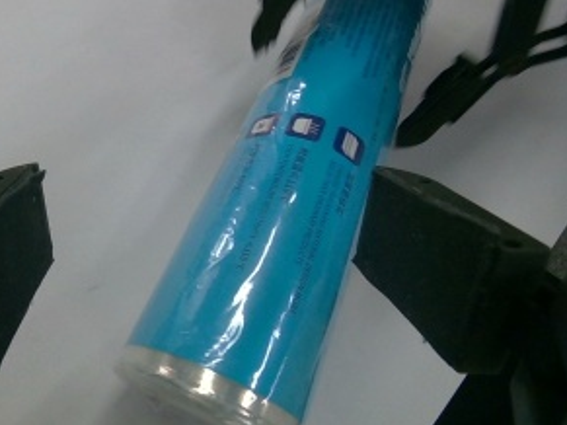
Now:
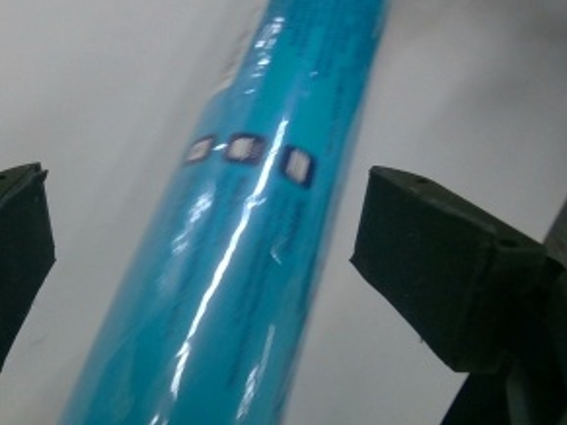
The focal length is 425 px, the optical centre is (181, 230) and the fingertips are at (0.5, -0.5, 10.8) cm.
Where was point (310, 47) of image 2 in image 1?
[362, 50]
